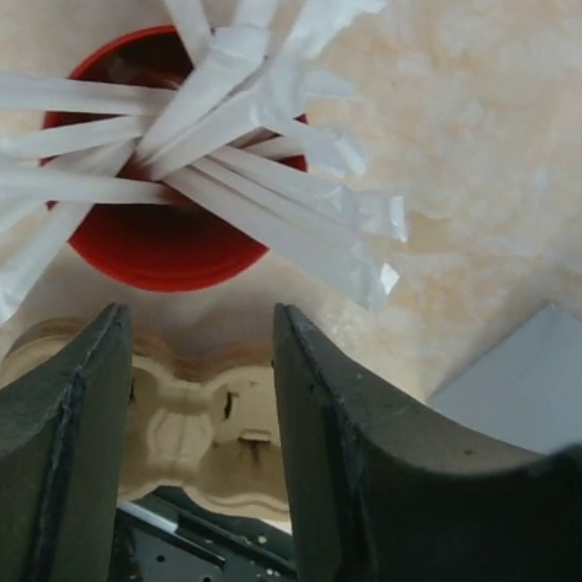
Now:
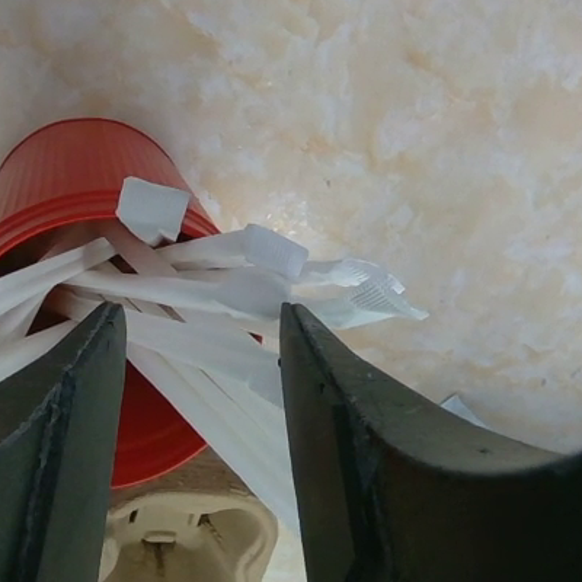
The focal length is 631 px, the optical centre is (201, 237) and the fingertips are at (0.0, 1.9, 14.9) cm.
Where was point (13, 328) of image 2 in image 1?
[98, 161]
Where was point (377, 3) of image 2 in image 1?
out of view
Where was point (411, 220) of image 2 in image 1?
[482, 117]
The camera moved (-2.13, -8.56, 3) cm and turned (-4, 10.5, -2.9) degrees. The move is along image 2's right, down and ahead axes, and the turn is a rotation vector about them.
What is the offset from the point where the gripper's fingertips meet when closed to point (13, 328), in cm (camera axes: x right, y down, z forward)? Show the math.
Same point in image 1: (98, 161)
Lens distortion: small
Without the rotation = (98, 161) rotated by (4, -10.5, 2.9) degrees = (-22, 102)
Shift in y = 102 - 328 = -226 px
Pixels from centre = 102 - 237 = -135 px
Depth = (focal length * move down - pixels from centre * move ahead) / shift = (631 * (-8.56) - (-135) * 3) / (-226) = (-5401.36 - (-405)) / (-226) = -4996.36 / (-226) = 22.1 cm
Right of the camera = (x - centre x) * depth / focal length = (13 - 201) * 22.1 / 631 = -6.6 cm
Down from the camera = (y - centre y) * depth / focal length = (328 - 237) * 22.1 / 631 = 3.2 cm
From the fingertips = (right, down, depth) - fingertips = (-6.6, 3.2, 22.1) - (0.0, 1.9, 14.9) = (-6.6, 1.3, 7.2) cm
Would the fingertips close on that exact spot? no
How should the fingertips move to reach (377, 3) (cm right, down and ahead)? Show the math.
Same point in image 1: out of view, so can't triangulate
Depth ~ 33.4 cm
Right of the camera = (x - centre x) * depth / focal length = (377 - 201) * 33.4 / 631 = 9.3 cm
Down from the camera = (y - centre y) * depth / focal length = (3 - 237) * 33.4 / 631 = -12.4 cm
From the fingertips = (right, down, depth) - fingertips = (9.3, -12.4, 33.4) - (0.0, 1.9, 14.9) = (9.3, -14.3, 18.5) cm
Would the fingertips close on that exact spot? no
